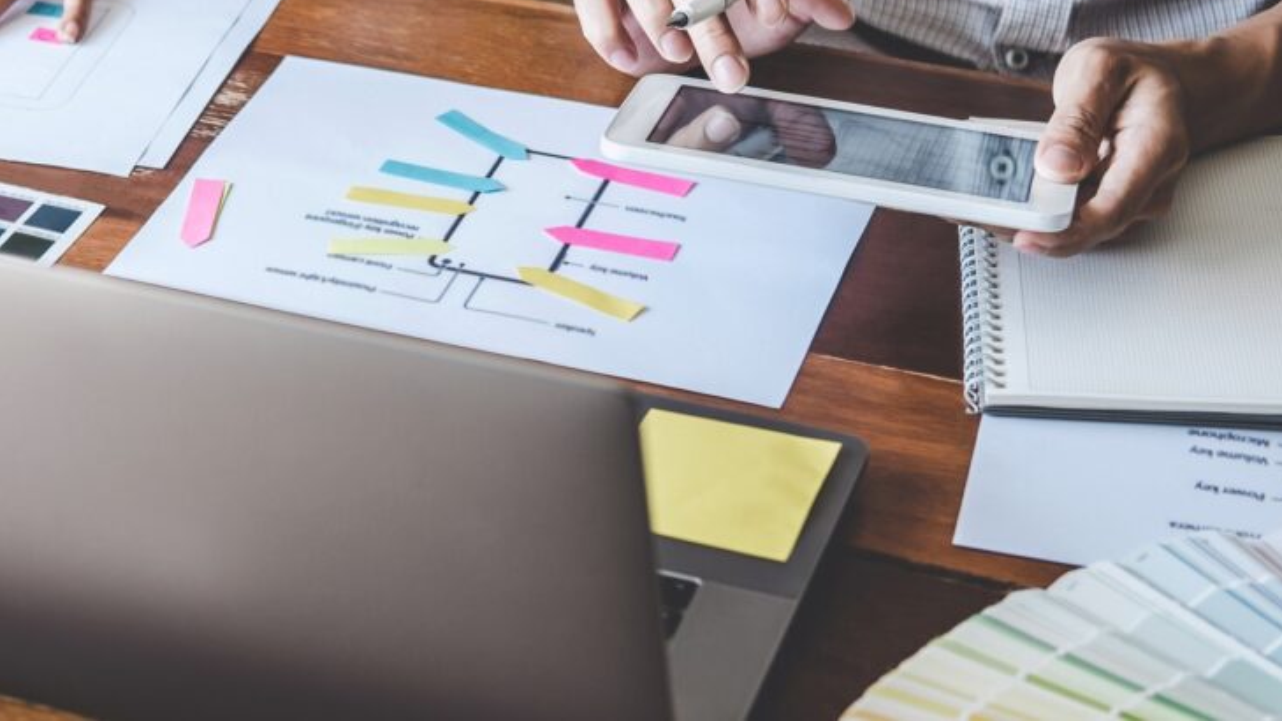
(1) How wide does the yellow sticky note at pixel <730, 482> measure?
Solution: 2.5 in
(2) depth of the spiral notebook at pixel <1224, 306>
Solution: 44.4 in
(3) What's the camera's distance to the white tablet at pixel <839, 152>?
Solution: 45.8 in
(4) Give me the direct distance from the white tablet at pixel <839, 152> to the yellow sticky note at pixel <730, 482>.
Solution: 7.2 in
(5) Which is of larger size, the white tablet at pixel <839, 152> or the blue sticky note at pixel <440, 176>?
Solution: The white tablet
